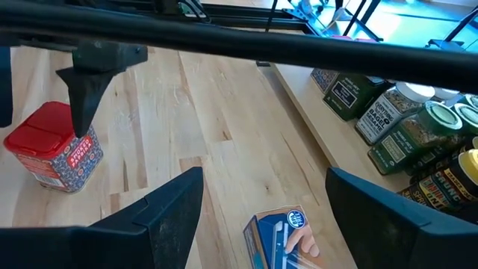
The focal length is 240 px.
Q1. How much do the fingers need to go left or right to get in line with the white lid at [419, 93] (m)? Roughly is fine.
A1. 0.21 meters to the right or so.

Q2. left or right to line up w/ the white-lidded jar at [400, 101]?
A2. right

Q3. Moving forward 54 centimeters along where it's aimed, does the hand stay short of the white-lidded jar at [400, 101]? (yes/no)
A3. no

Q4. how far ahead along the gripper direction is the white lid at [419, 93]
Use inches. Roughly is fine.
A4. Close to 8 inches.

